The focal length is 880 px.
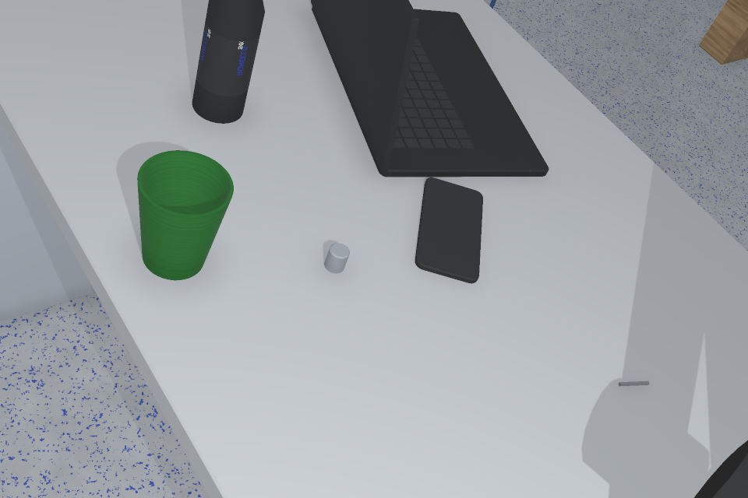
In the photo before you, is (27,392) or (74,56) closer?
(74,56)

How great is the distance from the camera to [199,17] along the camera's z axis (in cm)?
114.4

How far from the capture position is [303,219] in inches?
37.29

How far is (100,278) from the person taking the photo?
82.3cm

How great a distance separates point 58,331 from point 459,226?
2.885 ft

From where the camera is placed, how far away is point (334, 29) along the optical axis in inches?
44.50

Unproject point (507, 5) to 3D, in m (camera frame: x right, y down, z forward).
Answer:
(0.428, -0.780, 2.820)

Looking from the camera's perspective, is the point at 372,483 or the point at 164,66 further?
the point at 164,66

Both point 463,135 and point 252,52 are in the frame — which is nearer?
point 252,52

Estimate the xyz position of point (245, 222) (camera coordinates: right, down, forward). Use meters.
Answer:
(-0.134, -0.027, 0.921)

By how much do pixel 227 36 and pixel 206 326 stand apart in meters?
0.317

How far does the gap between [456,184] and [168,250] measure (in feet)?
1.253

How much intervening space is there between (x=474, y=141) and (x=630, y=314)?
290 mm

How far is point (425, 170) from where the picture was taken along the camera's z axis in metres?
1.043

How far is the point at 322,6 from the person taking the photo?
117.3 centimetres

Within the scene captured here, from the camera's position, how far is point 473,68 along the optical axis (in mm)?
1222

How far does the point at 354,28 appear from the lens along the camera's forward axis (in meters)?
1.050
